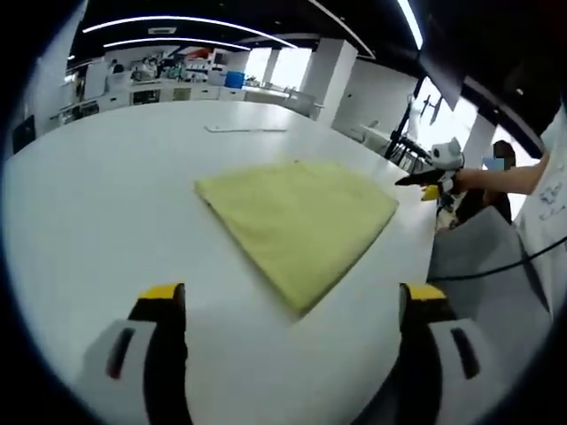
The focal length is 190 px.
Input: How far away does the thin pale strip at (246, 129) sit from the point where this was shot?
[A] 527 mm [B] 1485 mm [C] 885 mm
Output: [A]
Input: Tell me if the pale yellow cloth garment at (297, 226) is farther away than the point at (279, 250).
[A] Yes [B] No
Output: [A]
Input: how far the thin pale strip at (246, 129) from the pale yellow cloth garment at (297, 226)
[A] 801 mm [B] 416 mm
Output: [B]
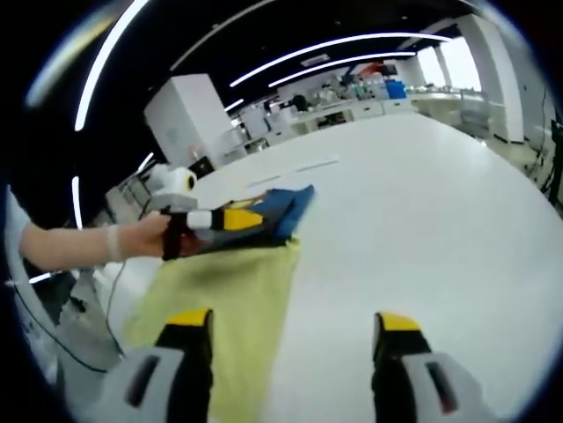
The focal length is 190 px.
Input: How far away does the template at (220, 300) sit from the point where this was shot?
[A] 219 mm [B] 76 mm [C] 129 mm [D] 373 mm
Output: [A]
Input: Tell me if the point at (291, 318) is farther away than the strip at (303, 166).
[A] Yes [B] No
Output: [B]
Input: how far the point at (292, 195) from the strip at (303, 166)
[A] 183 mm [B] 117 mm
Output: [A]
